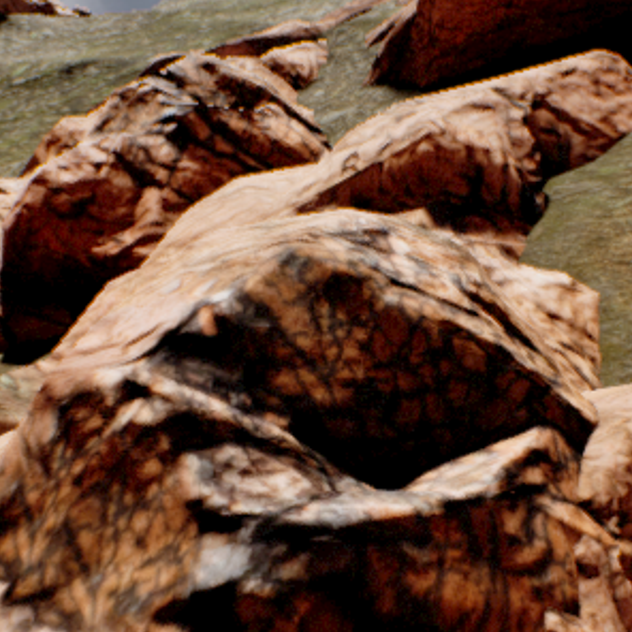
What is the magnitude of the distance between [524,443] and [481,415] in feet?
2.66

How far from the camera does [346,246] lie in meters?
11.3

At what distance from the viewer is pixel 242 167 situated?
29688 millimetres

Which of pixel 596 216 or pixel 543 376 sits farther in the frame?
pixel 596 216

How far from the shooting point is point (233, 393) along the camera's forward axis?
9296 mm

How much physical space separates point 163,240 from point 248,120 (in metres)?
8.19

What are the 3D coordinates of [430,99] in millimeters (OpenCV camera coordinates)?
(4403, -7998, 27047)

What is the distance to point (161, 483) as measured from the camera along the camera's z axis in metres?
7.99

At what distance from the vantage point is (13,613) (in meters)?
7.64

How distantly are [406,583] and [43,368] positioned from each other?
17.9 meters

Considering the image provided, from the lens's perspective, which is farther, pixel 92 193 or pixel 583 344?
pixel 92 193

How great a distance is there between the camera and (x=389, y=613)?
7.09 metres

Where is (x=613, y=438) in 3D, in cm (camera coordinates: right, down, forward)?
(463, 193, 1024)

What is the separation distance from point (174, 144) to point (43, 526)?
22.8 metres

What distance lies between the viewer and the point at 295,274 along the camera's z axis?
10420mm

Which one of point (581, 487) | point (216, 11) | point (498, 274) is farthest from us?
point (216, 11)

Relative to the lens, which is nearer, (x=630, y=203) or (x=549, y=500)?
(x=549, y=500)

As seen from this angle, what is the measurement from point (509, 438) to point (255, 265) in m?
4.57

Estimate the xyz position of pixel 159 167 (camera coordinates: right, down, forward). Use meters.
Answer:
(-6.11, -5.63, 28.26)

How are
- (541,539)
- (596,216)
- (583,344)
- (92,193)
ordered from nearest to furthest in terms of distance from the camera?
(541,539), (583,344), (596,216), (92,193)

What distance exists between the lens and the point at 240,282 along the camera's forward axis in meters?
10.2

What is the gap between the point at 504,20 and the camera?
35684 mm

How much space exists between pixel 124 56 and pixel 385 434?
2429 inches
